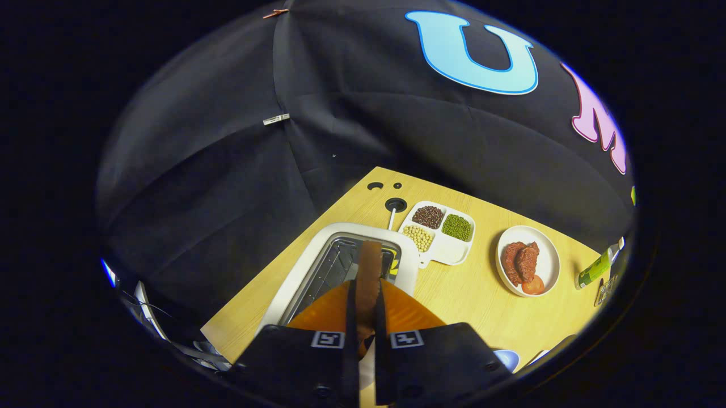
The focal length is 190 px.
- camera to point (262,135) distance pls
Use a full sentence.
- The distance between the lens and point (262,135) is 0.552 m.
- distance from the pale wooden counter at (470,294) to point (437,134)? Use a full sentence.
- As the crow flies, the pale wooden counter at (470,294) to point (437,134) is 0.451 m.
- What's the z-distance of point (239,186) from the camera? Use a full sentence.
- From the viewpoint of this photo, point (239,186) is 0.562 m away.
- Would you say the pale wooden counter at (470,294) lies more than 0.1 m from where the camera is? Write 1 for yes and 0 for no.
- 1
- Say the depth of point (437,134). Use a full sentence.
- Point (437,134) sits 0.440 m from the camera.
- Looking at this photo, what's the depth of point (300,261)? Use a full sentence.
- Along the camera's viewing axis, point (300,261) is 0.184 m out.
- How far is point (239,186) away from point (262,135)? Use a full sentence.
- The vector from point (239,186) to point (262,135) has a length of 0.232 m.
